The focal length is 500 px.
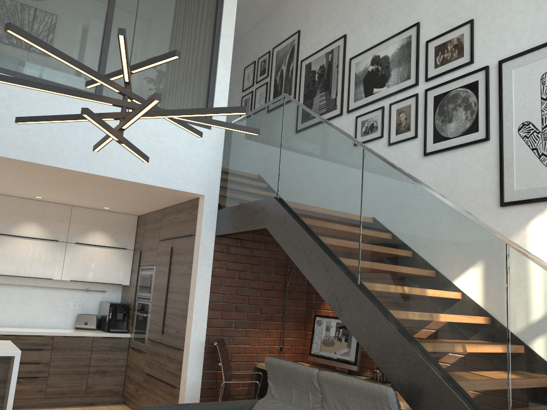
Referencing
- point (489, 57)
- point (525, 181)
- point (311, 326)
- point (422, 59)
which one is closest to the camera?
point (525, 181)

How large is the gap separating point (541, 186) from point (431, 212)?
3.93 feet

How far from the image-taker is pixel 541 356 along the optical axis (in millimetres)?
2239

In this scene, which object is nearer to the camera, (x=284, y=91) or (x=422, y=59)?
(x=422, y=59)

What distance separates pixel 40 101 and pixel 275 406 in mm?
3188

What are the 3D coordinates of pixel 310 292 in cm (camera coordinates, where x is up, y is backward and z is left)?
(-98, -558, -41)

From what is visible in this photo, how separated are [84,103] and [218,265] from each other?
6.58 ft

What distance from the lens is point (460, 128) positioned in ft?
13.8

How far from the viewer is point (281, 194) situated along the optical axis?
4.25m

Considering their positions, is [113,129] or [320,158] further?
[320,158]

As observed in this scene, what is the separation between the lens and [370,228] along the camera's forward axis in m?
3.29

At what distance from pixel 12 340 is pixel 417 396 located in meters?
4.71

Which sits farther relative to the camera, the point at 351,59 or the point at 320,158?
the point at 351,59

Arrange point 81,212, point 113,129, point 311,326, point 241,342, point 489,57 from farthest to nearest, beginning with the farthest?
point 81,212
point 311,326
point 241,342
point 489,57
point 113,129

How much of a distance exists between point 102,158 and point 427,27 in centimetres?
328

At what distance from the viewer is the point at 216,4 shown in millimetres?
5482

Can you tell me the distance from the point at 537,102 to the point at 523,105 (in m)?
0.11

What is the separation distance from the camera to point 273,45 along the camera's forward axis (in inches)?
284

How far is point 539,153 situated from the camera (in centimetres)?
359

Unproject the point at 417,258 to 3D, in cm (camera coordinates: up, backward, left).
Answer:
(-31, -292, -84)

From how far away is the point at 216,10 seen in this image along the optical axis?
5.48 metres

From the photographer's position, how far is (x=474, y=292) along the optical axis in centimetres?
257

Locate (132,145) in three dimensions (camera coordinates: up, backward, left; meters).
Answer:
(0.25, -2.14, 0.60)
